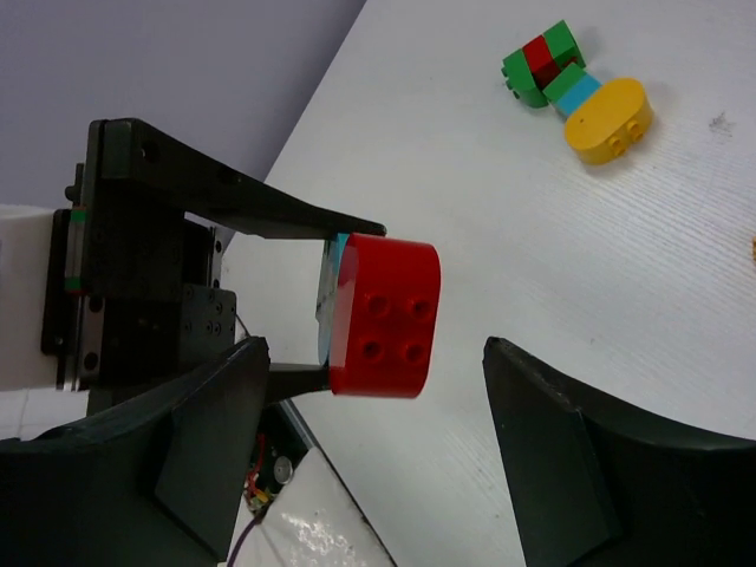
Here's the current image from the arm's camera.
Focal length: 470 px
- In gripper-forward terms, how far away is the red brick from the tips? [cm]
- around 1.7 cm
